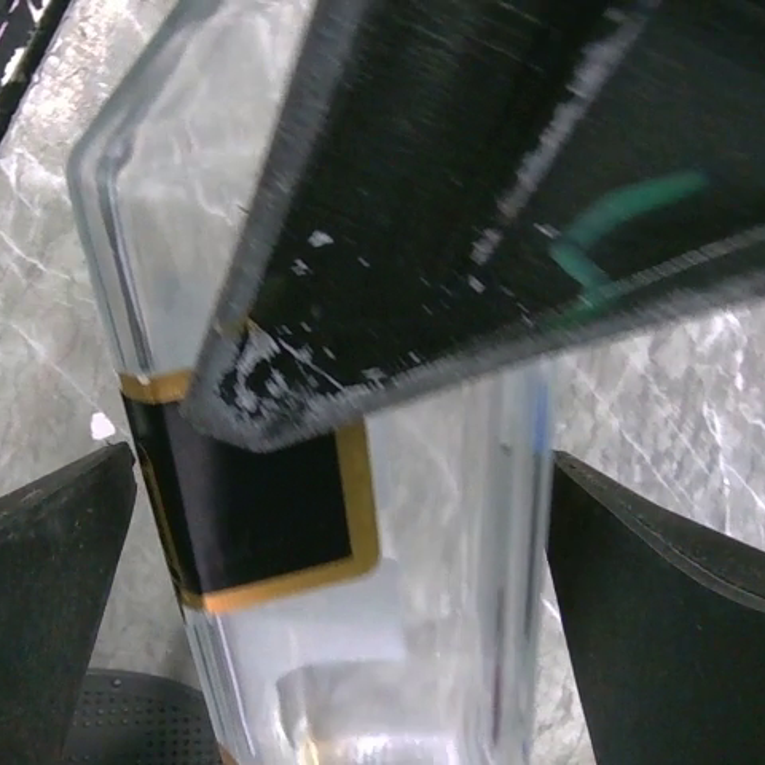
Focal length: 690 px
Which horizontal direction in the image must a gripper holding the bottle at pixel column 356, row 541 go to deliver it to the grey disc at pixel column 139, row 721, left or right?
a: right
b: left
b
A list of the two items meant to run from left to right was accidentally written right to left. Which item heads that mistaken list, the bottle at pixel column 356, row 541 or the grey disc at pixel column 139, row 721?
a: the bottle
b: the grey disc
a
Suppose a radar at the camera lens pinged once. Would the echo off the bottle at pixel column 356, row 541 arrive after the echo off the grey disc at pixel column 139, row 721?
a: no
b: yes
a
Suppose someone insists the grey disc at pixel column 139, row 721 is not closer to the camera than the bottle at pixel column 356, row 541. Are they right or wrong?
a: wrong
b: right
b
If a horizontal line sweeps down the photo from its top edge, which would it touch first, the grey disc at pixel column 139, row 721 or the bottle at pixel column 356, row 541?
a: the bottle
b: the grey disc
a
